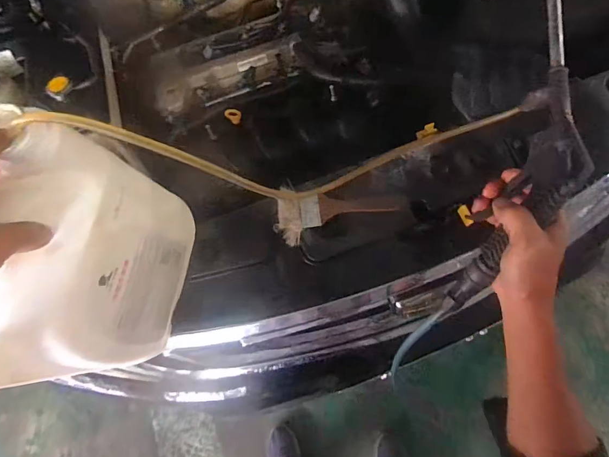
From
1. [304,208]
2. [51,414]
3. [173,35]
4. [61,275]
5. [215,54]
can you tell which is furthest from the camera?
[51,414]

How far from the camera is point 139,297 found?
44.2cm

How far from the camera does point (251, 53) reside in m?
0.92

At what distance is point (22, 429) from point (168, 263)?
4.609 feet

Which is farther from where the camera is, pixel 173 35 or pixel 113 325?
pixel 173 35

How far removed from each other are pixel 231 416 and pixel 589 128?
1.31 m

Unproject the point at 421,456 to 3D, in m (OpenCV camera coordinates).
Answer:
(0.391, 0.749, 1.292)

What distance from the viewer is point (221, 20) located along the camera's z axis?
1.12 meters

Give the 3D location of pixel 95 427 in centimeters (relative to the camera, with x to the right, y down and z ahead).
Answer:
(-72.7, 69.7, 146.6)

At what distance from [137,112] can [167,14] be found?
291mm

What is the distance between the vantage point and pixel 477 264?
0.38 meters

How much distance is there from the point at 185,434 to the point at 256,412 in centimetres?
24.5

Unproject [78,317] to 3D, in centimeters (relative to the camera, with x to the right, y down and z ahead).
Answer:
(-19.8, 7.7, 36.4)

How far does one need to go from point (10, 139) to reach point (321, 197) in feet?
1.13

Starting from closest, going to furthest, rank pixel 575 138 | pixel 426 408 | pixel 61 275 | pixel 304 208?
pixel 575 138, pixel 61 275, pixel 304 208, pixel 426 408

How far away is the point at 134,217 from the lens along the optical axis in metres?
0.41

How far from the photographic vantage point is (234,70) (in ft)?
2.93

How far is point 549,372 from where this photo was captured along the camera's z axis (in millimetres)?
348

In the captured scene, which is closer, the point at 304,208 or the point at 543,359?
the point at 543,359

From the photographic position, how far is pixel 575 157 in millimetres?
313

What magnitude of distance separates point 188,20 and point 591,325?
1.68 m

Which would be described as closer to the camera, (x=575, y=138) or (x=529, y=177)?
(x=575, y=138)

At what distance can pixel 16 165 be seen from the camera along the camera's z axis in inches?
12.36
